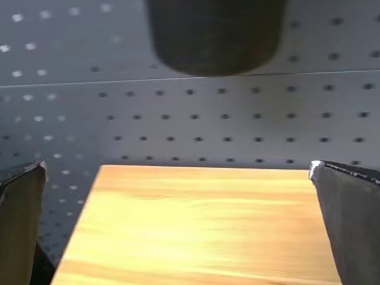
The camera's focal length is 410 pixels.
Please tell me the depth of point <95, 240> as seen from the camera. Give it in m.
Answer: About 0.342 m.
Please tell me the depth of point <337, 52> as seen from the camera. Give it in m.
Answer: About 0.272 m.
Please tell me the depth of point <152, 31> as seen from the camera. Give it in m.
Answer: About 0.193 m.
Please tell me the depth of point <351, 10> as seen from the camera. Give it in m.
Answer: About 0.250 m.
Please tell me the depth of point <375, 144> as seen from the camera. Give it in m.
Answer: About 0.320 m.
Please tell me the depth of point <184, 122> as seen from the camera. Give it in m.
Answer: About 0.350 m.
